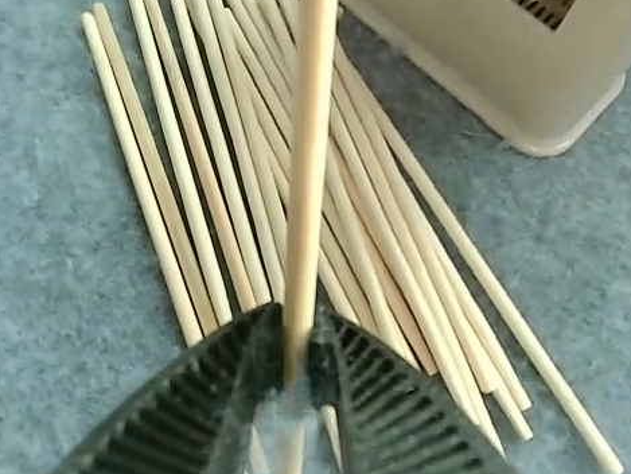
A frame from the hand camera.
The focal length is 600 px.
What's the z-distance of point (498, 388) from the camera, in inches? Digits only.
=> 8.0
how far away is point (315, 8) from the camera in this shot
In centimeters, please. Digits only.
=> 9.6
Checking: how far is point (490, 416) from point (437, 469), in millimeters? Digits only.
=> 129
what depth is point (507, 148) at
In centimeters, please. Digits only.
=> 24.6
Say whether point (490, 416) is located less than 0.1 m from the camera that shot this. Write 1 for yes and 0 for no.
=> 0
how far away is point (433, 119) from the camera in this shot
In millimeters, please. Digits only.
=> 248
